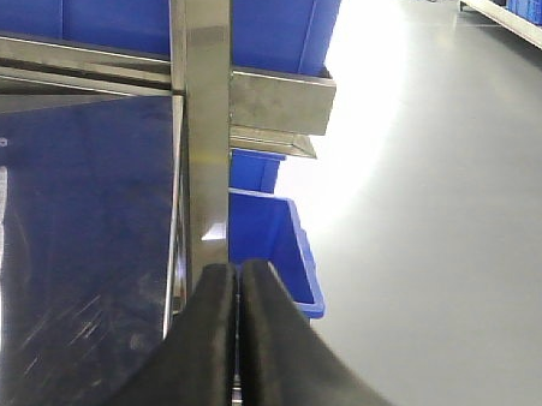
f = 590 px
Q: Determine whether the spot at pixel (488, 306) is located at a distance greater than 9 ft from the camera.
A: No.
Q: Would the spot at pixel (352, 197) be farther from the viewpoint than the spot at pixel (434, 340)?
A: Yes.
Q: Pick the nearer of the spot at pixel (6, 356) and the spot at pixel (535, 328).
A: The spot at pixel (6, 356).
Q: Please tell me the depth of the spot at pixel (486, 347) as seen from the camera. Roughly is fine.
A: Around 5 ft.
